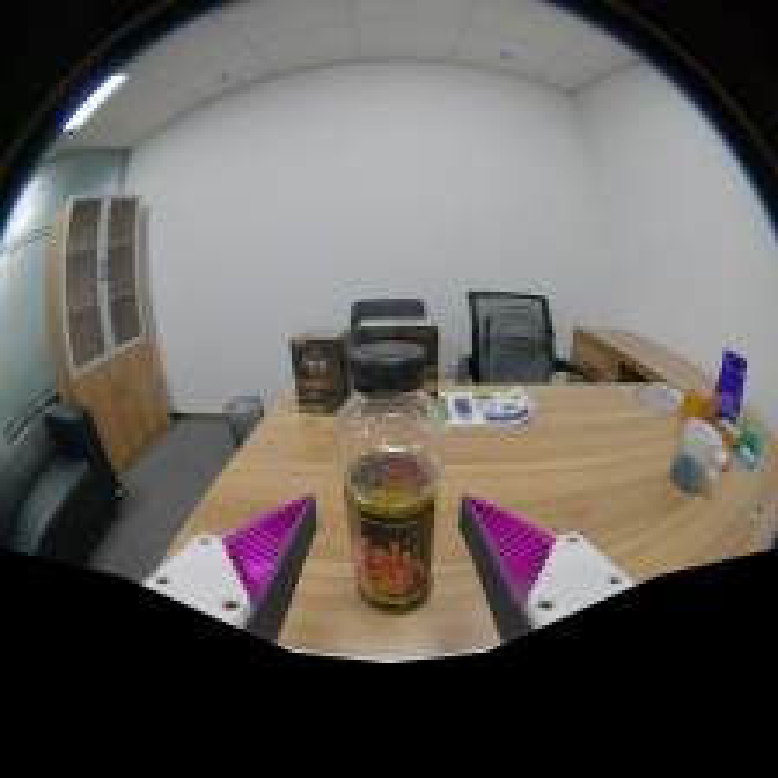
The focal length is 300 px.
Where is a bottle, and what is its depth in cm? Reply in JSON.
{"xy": [390, 432], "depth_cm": 15.8}
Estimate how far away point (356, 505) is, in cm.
18.1
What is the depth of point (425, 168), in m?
1.38
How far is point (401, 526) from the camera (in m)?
0.18
